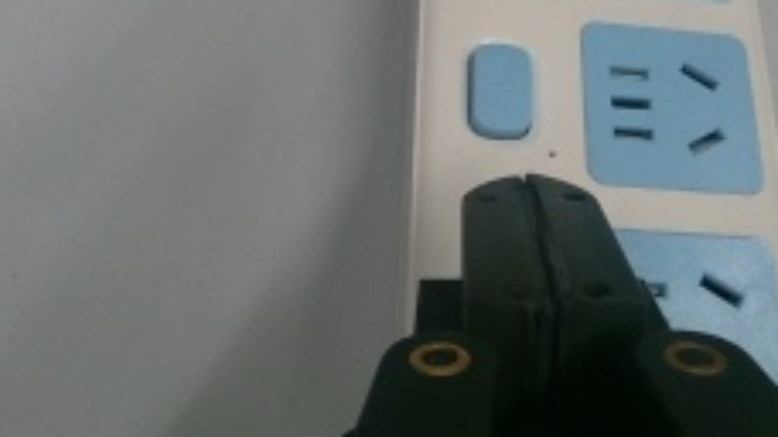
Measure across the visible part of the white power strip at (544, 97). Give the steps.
Physical span ≈ 6.9 cm
Endpoints: (418, 97), (769, 97)
Span in the image = 769 - 418 = 351 px
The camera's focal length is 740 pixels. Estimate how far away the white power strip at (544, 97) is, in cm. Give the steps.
Distance = focal length · physical span / span in the image = 740 · 6.9 / 351 = 14.5 cm
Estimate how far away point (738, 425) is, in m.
0.062
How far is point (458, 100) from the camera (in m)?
0.136
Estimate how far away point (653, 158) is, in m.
0.136
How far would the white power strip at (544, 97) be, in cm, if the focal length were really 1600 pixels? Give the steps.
Distance = focal length · physical span / span in the image = 1600 · 6.9 / 351 = 31.5 cm
